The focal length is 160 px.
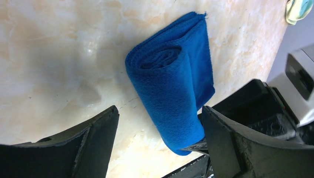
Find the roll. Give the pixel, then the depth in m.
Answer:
[172,82], 0.158 m

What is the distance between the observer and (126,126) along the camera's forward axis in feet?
0.640

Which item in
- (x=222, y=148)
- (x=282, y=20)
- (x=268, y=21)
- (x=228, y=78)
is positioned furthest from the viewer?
(x=282, y=20)

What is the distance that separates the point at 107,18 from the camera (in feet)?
0.455

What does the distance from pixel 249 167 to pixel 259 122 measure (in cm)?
12.6

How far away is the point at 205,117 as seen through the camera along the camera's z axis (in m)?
0.137

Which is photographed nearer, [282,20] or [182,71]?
[182,71]

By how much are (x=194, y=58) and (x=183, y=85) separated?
7.7cm

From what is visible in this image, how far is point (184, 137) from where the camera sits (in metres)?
0.189

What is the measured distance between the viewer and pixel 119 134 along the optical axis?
0.626ft

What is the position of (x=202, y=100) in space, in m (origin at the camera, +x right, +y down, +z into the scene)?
(0.072, 0.019, 0.269)

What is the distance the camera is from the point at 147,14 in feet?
0.542

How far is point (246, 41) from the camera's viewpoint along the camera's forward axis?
14.33 inches

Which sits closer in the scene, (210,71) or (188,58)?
(188,58)

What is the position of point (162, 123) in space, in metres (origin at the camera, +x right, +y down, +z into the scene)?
(0.003, 0.039, 0.182)

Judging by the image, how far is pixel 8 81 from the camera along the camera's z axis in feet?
0.352

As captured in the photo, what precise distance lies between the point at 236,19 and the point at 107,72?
26.8 centimetres
